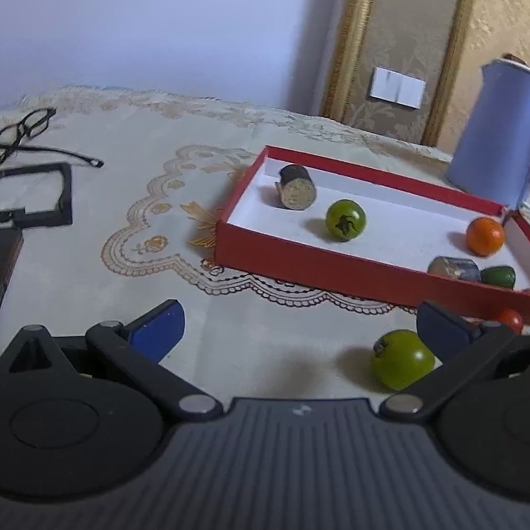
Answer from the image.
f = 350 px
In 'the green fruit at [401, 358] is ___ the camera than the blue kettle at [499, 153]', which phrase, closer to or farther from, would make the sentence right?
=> closer to
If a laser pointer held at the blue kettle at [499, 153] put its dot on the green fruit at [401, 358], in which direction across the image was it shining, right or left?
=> left
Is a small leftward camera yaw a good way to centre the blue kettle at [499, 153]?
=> no
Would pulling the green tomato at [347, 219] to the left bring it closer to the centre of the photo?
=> yes
